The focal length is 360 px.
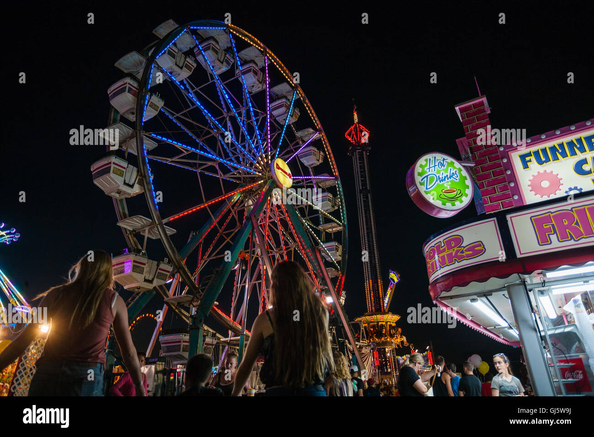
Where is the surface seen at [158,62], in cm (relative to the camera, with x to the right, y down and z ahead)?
(-431, -484, 1118)

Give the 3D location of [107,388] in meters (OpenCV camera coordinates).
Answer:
(-2.96, 2.65, 5.62)

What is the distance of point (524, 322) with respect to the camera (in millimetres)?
5129

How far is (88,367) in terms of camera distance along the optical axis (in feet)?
6.60

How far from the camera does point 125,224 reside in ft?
34.3

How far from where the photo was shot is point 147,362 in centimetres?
877

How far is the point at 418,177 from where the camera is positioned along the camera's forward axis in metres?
6.67

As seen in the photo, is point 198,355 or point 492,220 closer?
point 198,355

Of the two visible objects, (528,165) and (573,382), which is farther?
(528,165)

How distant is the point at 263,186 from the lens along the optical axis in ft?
44.0

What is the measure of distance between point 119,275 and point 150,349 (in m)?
4.73

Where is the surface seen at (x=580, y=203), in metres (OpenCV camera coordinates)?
(4.01, -0.22, 5.10)

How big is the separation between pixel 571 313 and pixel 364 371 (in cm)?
904

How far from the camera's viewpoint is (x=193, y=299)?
10.5 m

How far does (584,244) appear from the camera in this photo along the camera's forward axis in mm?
4941

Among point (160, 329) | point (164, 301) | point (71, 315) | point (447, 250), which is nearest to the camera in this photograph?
point (71, 315)

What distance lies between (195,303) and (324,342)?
9.12 metres

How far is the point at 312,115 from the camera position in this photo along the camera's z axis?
16.2 m

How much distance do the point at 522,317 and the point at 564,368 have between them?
0.96 metres

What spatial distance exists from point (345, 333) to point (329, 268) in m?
3.07

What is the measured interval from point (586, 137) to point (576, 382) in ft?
13.0

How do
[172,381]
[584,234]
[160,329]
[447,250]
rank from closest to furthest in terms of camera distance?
[584,234] → [447,250] → [172,381] → [160,329]

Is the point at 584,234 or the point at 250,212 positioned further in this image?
the point at 250,212
